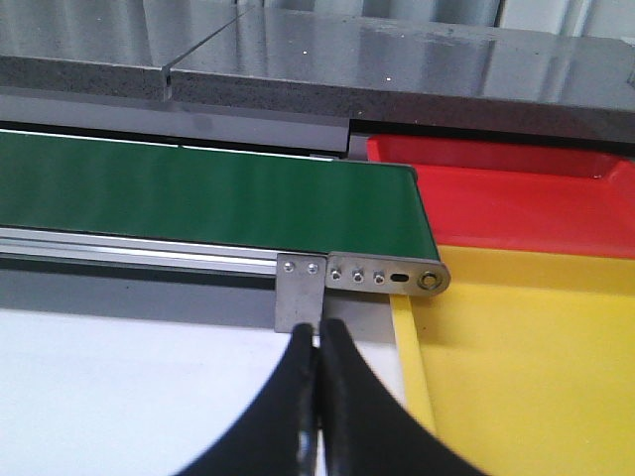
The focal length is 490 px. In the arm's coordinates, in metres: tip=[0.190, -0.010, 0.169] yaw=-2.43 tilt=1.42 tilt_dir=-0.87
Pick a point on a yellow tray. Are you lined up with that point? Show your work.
Yellow tray: at (519, 357)
Spot straight below the gripper: below the picture
Offset right in the picture: about 0.148 m
Offset up in the picture: about 0.170 m
Picture right, in the arm's axes = (cos(yaw), sin(yaw)) = (cos(-2.43), sin(-2.43)) = (-0.757, -0.653)
Picture up, in the arm's axes = (-sin(yaw), cos(yaw)) = (0.653, -0.757)
Move = offset right * picture right + offset up * picture up = 0.148 * (-0.757, -0.653) + 0.170 * (0.653, -0.757) = (-0.001, -0.225) m
New position = tip + move = (0.190, -0.010) + (-0.001, -0.225) = (0.189, -0.235) m
Distance to move = sqrt((-0.001)^2 + (-0.225)^2) = 0.225 m
Lined up (within 0.02 m)? 0.225 >= 0.02, so no
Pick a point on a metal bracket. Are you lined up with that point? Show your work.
Metal bracket: at (301, 273)
Spot straight below the gripper: below the picture
Offset right in the picture: about -0.007 m
Offset up in the picture: about 0.182 m
Picture right, in the arm's axes = (cos(yaw), sin(yaw)) = (cos(-2.43), sin(-2.43)) = (-0.757, -0.653)
Picture up, in the arm's axes = (-sin(yaw), cos(yaw)) = (0.653, -0.757)
Move = offset right * picture right + offset up * picture up = -0.007 * (-0.757, -0.653) + 0.182 * (0.653, -0.757) = (0.124, -0.133) m
New position = tip + move = (0.190, -0.010) + (0.124, -0.133) = (0.314, -0.143) m
Distance to move = sqrt(0.124^2 + (-0.133)^2) = 0.182 m
Lined up (within 0.02 m)? 0.182 >= 0.02, so no
